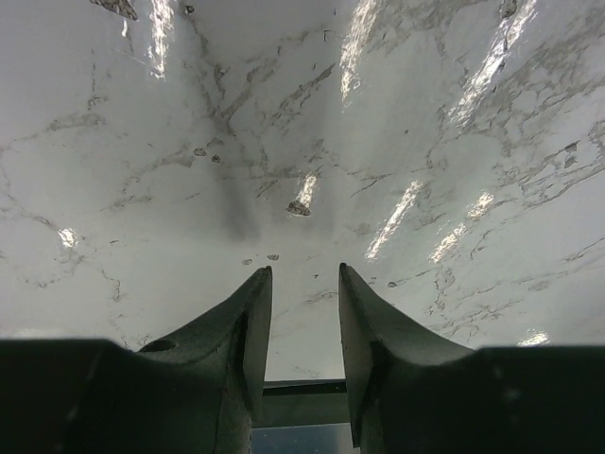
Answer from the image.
Give an estimate of the distance between the surface at column 74, row 136 and the surface at column 297, row 230. In m, please. Return JSON.
=> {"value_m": 0.084}
What's the range from the camera to the surface at column 297, row 230, in m? Return JSON.
=> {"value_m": 0.154}
Depth ordering question: the surface at column 267, row 379 in front of the surface at column 9, row 98 relative to the camera? Return JSON.
=> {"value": false}
farther from camera: the surface at column 370, row 312 than the surface at column 355, row 166? Return JSON.
=> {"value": false}
